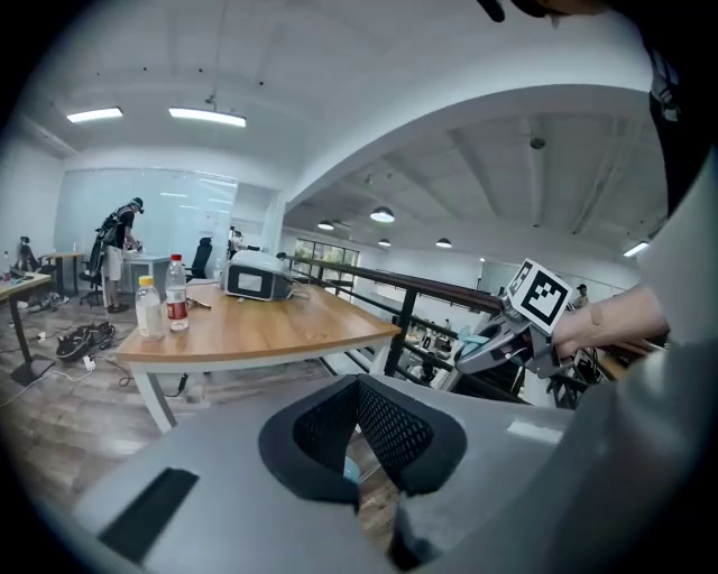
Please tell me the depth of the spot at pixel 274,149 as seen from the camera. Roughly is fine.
Looks like 2.8 m.
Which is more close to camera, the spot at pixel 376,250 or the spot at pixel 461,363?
The spot at pixel 461,363 is closer.
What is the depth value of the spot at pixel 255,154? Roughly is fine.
2.6 m or so.
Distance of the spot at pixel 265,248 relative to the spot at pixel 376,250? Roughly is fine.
Approximately 5.1 m.
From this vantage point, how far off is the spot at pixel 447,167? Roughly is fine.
About 3.0 m.
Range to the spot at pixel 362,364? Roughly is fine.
1.4 m.
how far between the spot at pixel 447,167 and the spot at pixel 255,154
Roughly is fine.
That's roughly 4.1 m.
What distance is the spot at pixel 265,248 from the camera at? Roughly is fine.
I'd estimate 4.0 m.
